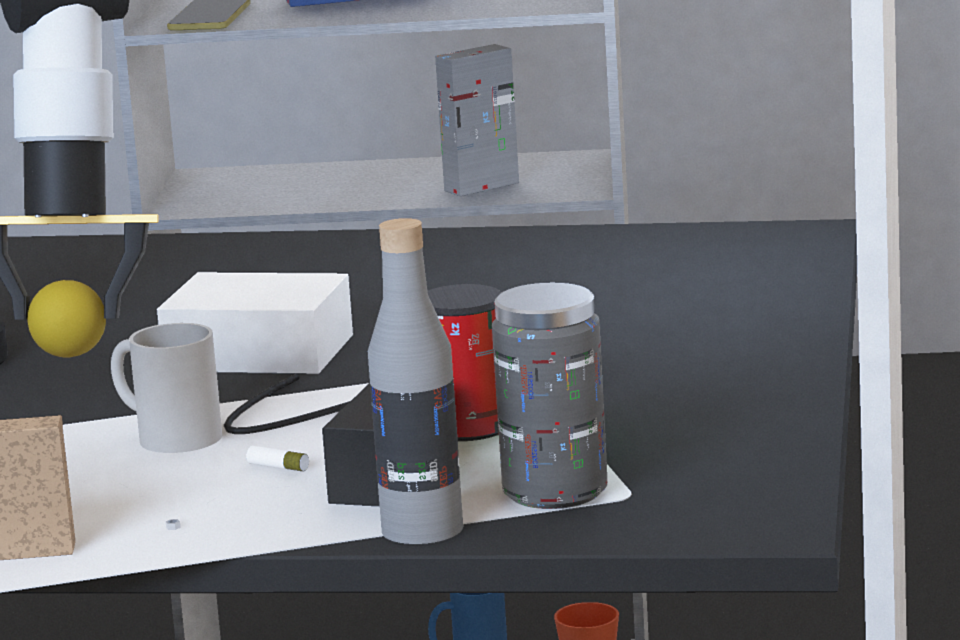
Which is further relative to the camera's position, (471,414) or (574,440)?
(471,414)

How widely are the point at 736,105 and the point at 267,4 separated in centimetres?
154.7

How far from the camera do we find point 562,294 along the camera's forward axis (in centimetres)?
210.6

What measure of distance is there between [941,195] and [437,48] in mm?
919

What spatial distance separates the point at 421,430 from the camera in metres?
2.043

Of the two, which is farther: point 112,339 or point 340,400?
point 112,339

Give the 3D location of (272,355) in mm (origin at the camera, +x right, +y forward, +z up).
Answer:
(-178, 2462, -30)

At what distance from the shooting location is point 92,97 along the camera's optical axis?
2.071 meters

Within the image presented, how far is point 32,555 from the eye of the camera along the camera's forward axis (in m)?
2.087

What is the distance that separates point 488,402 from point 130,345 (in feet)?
0.948

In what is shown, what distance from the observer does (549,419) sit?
2.090 meters

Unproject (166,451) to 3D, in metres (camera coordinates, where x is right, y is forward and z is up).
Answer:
(-0.250, 2.287, -0.105)

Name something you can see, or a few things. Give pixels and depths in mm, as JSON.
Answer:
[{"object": "battery", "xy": [278, 458], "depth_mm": 2229}]

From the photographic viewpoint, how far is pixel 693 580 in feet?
6.638

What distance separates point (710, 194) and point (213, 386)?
2840mm

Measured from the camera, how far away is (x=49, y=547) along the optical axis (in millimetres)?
2086

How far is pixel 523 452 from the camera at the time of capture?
6.906 feet

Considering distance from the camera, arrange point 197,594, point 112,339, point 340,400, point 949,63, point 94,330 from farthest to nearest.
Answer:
1. point 949,63
2. point 197,594
3. point 112,339
4. point 340,400
5. point 94,330
